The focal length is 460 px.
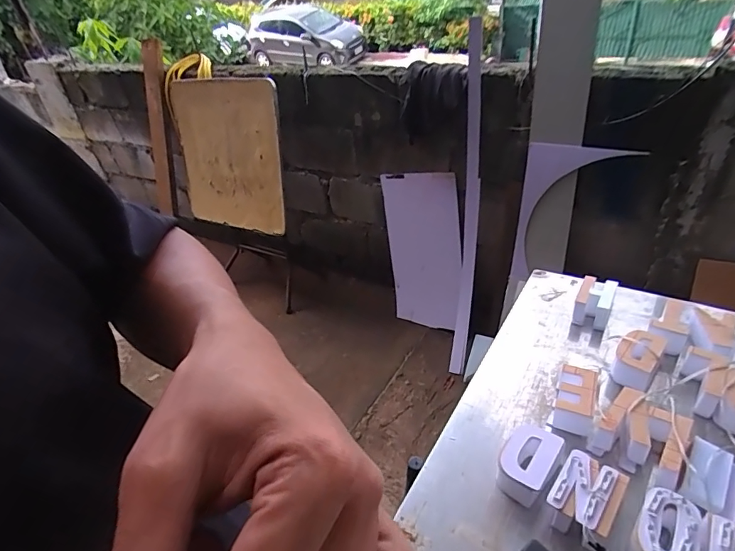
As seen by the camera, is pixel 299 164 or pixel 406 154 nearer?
pixel 406 154

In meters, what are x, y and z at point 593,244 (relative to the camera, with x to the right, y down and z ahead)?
(0.776, -0.106, 1.566)

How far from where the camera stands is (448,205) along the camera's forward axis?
1.797 meters

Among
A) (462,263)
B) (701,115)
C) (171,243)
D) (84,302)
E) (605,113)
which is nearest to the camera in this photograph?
(84,302)

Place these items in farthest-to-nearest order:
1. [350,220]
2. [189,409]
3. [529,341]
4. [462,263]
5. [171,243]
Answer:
[350,220] → [462,263] → [529,341] → [171,243] → [189,409]

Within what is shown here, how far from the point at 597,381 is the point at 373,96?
133.8cm

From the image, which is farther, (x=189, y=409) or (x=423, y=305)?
(x=423, y=305)

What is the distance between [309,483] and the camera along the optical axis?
0.435 feet

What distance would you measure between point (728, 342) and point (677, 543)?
35.0 cm

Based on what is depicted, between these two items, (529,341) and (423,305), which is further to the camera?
(423,305)

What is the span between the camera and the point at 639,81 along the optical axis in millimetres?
1247

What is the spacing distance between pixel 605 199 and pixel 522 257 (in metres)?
0.319

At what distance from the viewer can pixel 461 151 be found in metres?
1.603

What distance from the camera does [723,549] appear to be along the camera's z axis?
1.487ft

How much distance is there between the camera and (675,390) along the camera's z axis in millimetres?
676

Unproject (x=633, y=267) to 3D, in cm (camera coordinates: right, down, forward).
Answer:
(90.4, -2.8, 154.8)

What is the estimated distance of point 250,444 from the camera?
145 millimetres

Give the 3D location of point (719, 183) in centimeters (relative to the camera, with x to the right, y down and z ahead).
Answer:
(99.0, -25.9, 128.3)

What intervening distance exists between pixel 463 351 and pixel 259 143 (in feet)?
3.935

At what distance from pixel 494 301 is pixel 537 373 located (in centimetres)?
111.5

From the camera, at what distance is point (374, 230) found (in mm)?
2076

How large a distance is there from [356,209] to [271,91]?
24.01 inches

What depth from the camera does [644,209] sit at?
1413 mm
